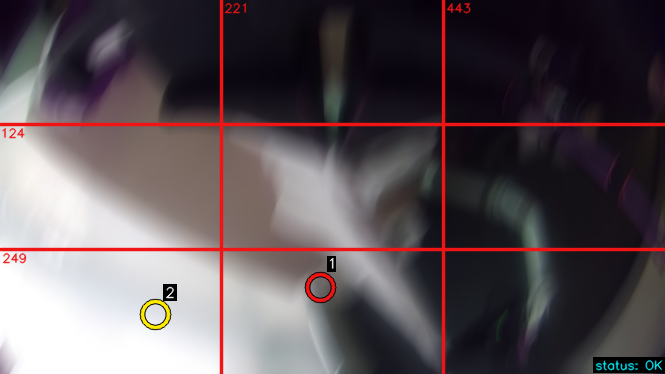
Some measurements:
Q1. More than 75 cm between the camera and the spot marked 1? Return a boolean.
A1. True

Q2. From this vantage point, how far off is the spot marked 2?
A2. Around 48.8 cm.

